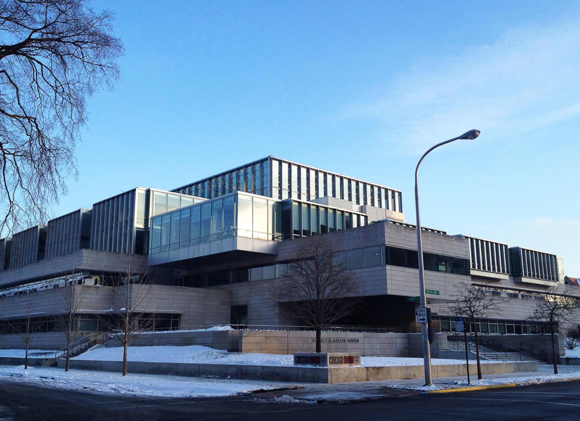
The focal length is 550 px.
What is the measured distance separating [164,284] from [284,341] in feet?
104

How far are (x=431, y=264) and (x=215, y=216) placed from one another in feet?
69.9

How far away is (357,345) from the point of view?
132 feet

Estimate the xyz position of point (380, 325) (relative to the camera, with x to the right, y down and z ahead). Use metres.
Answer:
(8.35, 10.62, 50.43)

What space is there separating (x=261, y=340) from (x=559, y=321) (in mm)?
42975

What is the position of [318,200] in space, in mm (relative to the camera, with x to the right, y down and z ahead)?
(3413, -1215, 66720)

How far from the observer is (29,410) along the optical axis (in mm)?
14219

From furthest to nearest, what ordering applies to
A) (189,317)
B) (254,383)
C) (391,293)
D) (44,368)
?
(189,317) → (391,293) → (44,368) → (254,383)

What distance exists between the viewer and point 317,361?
2449 cm

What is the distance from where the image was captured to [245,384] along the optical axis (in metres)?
22.6

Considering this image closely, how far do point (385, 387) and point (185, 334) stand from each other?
65.8 feet

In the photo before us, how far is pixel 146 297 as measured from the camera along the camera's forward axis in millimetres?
51743

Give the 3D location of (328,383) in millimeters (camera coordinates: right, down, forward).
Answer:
(1569, 7156, 22635)

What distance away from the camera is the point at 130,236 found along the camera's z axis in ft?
213

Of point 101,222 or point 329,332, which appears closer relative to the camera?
point 329,332

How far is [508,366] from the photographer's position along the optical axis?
31702 millimetres

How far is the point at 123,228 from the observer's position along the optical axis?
66.7 metres

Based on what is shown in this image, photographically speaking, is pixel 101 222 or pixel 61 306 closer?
pixel 61 306

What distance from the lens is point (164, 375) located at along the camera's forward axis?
28.5 metres

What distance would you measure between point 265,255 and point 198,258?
7686 mm

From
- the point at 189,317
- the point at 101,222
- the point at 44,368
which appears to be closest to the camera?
the point at 44,368

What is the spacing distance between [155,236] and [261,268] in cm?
1483

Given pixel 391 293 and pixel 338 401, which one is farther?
pixel 391 293
